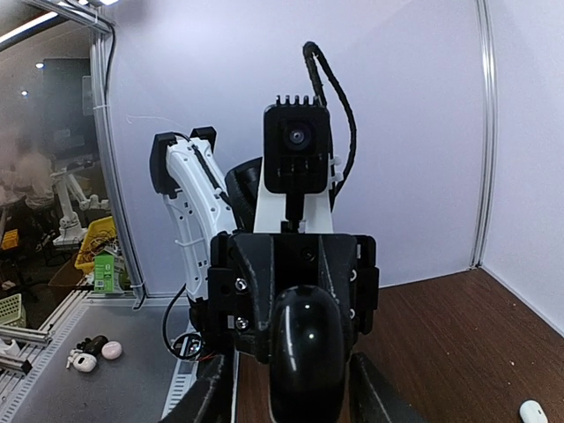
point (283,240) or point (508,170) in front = point (283,240)
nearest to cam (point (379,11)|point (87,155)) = point (379,11)
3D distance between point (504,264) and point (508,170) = 268 millimeters
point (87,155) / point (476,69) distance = 1121 millimeters
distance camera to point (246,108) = 646 millimeters
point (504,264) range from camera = 690 millimeters
